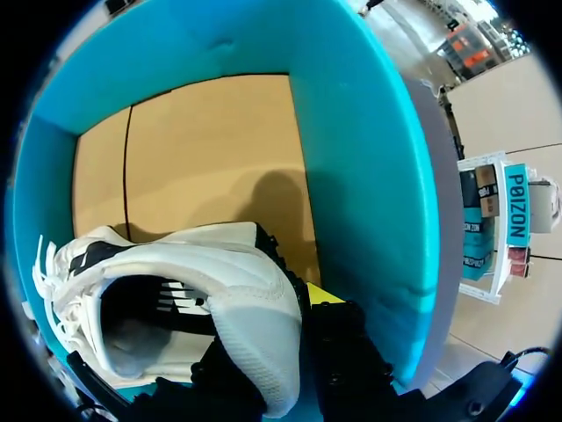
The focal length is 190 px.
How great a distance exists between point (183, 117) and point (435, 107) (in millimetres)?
420

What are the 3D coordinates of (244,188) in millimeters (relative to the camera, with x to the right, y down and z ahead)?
(-47, -27, 172)

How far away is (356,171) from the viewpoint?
0.094 m

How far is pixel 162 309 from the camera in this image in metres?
0.095

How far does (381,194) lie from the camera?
0.251 feet

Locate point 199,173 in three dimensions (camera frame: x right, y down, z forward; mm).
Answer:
(-92, -42, 163)

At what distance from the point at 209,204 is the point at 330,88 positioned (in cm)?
14.4

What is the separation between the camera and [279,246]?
7.01 inches

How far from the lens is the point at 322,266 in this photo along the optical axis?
0.581 feet

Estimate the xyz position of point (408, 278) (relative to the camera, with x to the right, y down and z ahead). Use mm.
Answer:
(48, 26, 64)

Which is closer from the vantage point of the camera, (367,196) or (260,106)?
(367,196)

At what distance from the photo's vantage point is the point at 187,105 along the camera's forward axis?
15.6 cm

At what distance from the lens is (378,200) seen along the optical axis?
7.9 cm

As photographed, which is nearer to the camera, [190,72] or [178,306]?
[178,306]

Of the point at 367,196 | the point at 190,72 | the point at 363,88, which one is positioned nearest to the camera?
the point at 363,88

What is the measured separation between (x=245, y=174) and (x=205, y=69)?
13.6 centimetres

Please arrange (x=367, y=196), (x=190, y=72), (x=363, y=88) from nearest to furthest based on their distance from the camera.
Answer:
1. (x=363, y=88)
2. (x=367, y=196)
3. (x=190, y=72)

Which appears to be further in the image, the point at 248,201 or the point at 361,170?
the point at 248,201

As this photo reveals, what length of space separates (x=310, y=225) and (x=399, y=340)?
0.134 metres

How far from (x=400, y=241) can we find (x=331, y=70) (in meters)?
0.107

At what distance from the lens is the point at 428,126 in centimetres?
22.8

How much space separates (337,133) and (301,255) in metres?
0.121

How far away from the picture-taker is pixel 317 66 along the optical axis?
10.4 cm
